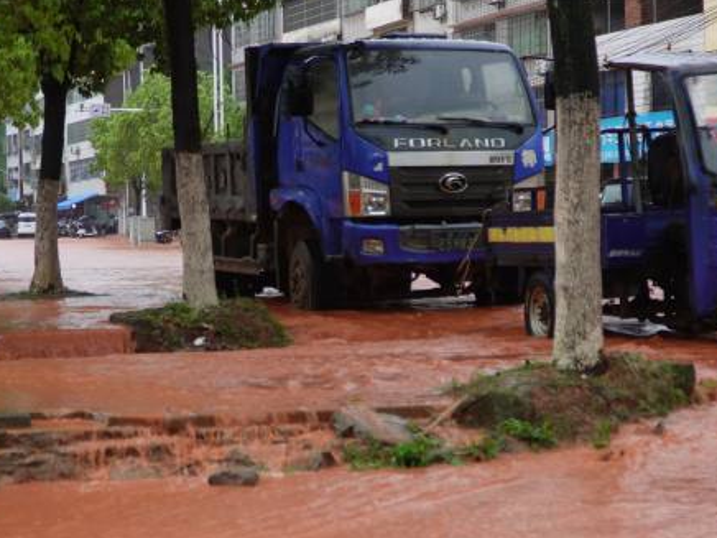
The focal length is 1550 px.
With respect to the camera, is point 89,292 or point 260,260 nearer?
point 260,260

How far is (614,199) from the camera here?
12963mm

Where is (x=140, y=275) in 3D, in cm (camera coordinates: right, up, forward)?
(-414, -12, 2933)

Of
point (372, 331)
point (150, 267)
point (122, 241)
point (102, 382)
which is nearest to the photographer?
point (102, 382)

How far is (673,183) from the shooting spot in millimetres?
12217

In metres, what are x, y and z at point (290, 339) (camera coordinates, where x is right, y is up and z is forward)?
(-0.60, -0.62, 13.53)

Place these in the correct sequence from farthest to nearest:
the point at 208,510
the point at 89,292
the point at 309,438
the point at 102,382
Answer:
the point at 89,292 → the point at 102,382 → the point at 309,438 → the point at 208,510

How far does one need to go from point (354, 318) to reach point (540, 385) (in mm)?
7379

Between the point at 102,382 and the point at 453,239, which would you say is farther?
the point at 453,239

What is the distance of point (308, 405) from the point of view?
348 inches

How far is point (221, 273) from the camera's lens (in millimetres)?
19857

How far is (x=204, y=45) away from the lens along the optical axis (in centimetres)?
7875

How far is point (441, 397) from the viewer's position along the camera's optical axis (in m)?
9.08

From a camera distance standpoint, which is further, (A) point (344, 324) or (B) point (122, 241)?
(B) point (122, 241)

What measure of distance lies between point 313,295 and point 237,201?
2.05 m

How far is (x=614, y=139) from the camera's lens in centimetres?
1274

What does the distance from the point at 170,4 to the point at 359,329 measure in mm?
3520

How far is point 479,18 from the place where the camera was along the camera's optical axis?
155ft

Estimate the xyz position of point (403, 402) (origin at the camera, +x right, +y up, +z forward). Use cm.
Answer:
(26, -77, 896)

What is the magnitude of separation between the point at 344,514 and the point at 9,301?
12543 millimetres

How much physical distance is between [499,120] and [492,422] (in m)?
8.11

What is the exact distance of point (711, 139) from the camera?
467 inches

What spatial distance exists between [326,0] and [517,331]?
44.0 metres
